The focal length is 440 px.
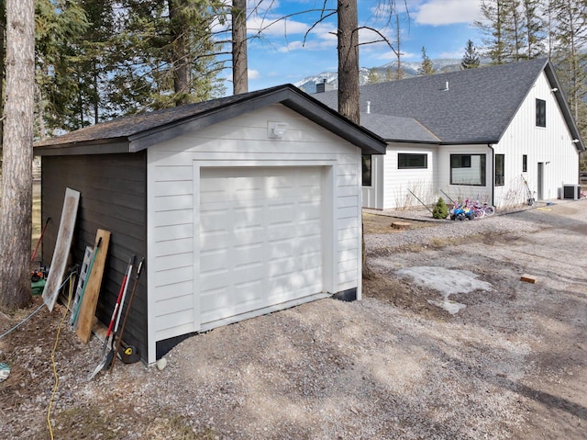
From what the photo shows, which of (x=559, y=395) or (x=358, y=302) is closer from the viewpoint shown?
(x=559, y=395)

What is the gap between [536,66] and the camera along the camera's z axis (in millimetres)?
19047

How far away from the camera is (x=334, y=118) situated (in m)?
5.59

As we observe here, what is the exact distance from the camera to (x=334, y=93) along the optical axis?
25.1m

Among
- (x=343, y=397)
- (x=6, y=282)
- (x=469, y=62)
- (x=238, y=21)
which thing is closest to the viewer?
(x=343, y=397)

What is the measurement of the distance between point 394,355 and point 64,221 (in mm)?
4993

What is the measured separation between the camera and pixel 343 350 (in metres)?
4.89

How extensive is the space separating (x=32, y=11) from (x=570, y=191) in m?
22.7

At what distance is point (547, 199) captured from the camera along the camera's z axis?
20516mm

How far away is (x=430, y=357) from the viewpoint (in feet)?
16.1

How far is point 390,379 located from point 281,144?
2.93m

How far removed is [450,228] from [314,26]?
8.06 m

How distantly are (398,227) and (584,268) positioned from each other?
5217 millimetres

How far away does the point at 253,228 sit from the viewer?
538cm

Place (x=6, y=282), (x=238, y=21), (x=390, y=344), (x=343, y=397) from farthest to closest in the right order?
(x=238, y=21) > (x=6, y=282) > (x=390, y=344) > (x=343, y=397)

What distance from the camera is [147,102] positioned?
1486cm

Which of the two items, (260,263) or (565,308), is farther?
(565,308)

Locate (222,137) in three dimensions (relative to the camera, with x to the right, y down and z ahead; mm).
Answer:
(-787, -914, 4840)

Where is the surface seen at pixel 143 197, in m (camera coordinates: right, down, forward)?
(-1.49, -0.23, 4.33)

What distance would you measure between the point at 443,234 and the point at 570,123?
46.4 ft

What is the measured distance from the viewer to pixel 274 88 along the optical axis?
4969mm

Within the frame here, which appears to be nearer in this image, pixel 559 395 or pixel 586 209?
pixel 559 395

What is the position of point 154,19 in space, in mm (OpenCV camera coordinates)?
(-4254, -6121, 13375)
